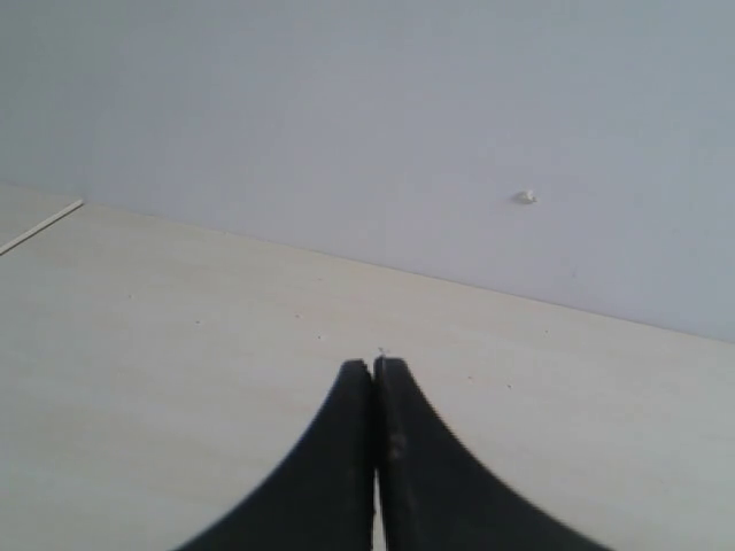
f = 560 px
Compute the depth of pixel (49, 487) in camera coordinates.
326 millimetres, roughly.
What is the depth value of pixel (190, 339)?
Looks like 484 millimetres.
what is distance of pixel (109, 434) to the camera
Close to 372 millimetres.
